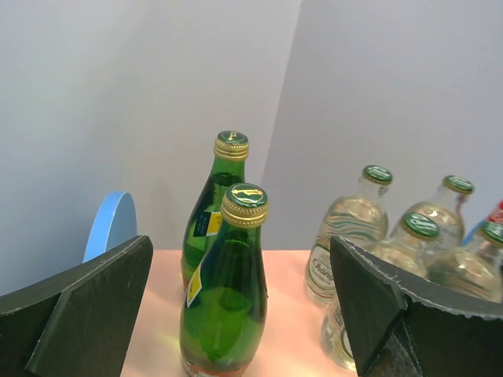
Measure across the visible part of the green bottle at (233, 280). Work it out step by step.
Physical size ~ 5.2 cm
Edges: (192, 278), (265, 282)
Apparent size = sqrt((265 - 192)**2 + (282 - 278)**2) = 73 px
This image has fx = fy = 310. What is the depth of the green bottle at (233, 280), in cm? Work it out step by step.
Distance = focal length * physical size / apparent size = 310 * 5.2 / 73 = 22.1 cm
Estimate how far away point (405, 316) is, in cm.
7.5
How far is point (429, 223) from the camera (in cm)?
22.4
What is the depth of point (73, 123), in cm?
31.2
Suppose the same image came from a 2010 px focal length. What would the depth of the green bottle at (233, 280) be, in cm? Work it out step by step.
Distance = focal length * physical size / apparent size = 2010 * 5.2 / 73 = 143.2 cm
